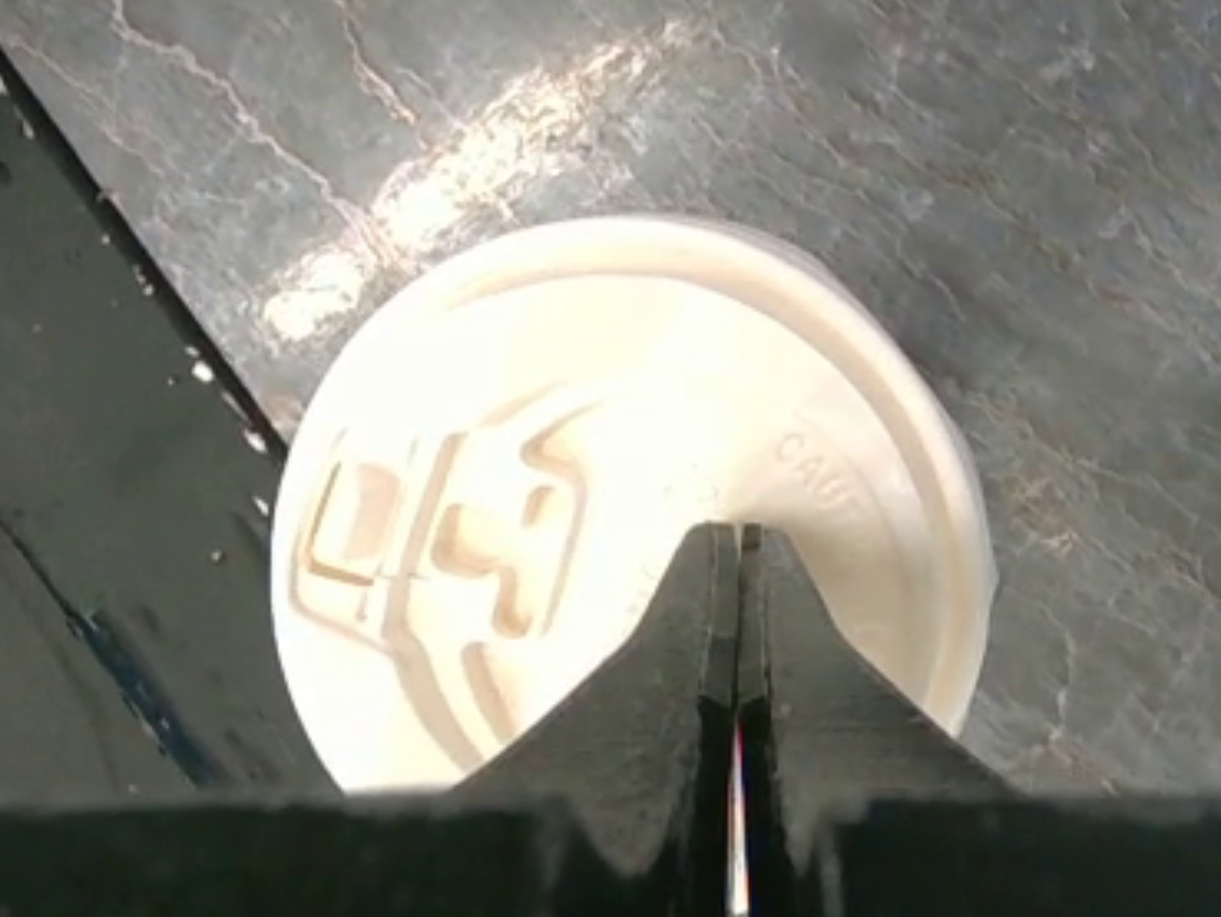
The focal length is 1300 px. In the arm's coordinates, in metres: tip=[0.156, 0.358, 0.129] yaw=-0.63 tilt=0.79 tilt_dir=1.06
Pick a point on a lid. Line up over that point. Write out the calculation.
Lid: pixel (590, 388)
Where the gripper would land: (815, 429)
Error right in the image: about -0.018 m
Error up in the image: about 0.019 m
Image right, in the arm's axes = (cos(yaw), sin(yaw)) = (cos(-0.63), sin(-0.63)) = (0.808, -0.589)
Image up, in the arm's axes = (-sin(yaw), cos(yaw)) = (0.589, 0.808)
Move = error right * image right + error up * image up = -0.018 * (0.808, -0.589) + 0.019 * (0.589, 0.808) = (-0.003, 0.026) m
New position = tip + move = (0.156, 0.358) + (-0.003, 0.026) = (0.153, 0.384) m
Distance to move = sqrt((-0.003)^2 + 0.026^2) = 0.026 m
Lined up already (within 0.02 m)? 0.026 >= 0.02, so no
